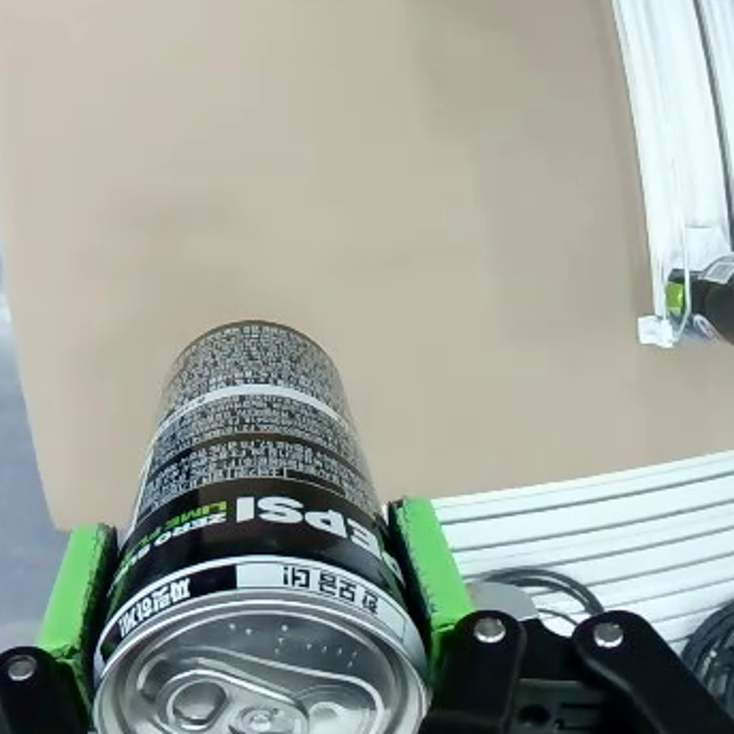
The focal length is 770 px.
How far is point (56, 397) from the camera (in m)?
0.59
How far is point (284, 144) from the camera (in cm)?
54.1
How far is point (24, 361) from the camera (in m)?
0.59
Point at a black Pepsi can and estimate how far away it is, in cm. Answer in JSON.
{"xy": [244, 483], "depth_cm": 13.9}
